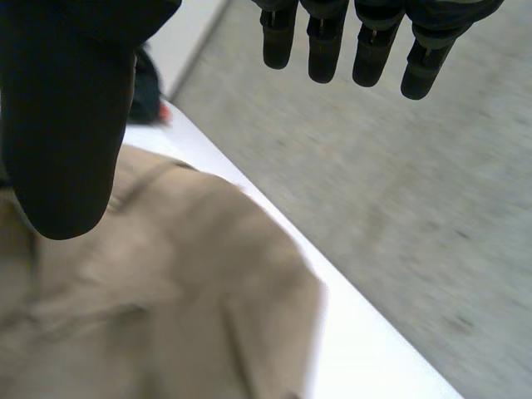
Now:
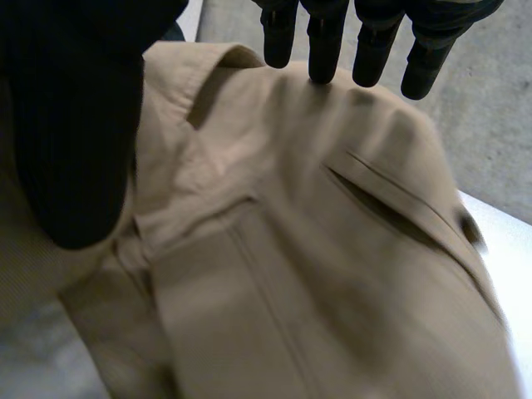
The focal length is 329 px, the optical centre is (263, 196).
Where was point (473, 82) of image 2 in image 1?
[396, 209]
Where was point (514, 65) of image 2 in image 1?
[427, 206]
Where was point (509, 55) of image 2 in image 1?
[425, 197]
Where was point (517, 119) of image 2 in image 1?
[421, 251]
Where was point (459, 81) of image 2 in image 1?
[385, 203]
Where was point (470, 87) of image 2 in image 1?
[392, 212]
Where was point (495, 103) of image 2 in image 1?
[408, 232]
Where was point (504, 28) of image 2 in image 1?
[426, 174]
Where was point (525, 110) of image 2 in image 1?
[428, 247]
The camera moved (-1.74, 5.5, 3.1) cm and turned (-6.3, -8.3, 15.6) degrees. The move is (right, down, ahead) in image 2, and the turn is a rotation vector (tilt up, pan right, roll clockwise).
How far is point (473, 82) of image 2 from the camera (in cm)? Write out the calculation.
In image 1: (396, 209)
Lens distortion: small
With the camera's turn undone = (396, 209) rotated by (6.3, 8.3, -15.6) degrees = (449, 127)
Parallax in y = 127 - 82 = 45 px
Pixels from centre = 127 - 196 = -69 px
Depth = (focal length × move down - pixels from centre × move ahead) / parallax = (329 × 5.5 - (-69) × 3.1) / 45 = (1809.5 - (-213.9)) / 45 = 2023.4 / 45 = 45.0 cm
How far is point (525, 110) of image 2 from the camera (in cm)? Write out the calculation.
In image 1: (428, 247)
Lens distortion: small
With the camera's turn undone = (428, 247) rotated by (6.3, 8.3, -15.6) degrees = (495, 157)
Parallax in y = 157 - 110 = 47 px
Pixels from centre = 157 - 196 = -39 px
Depth = (focal length × move down - pixels from centre × move ahead) / parallax = (329 × 5.5 - (-39) × 3.1) / 47 = (1809.5 - (-120.9)) / 47 = 1930.4 / 47 = 41.1 cm
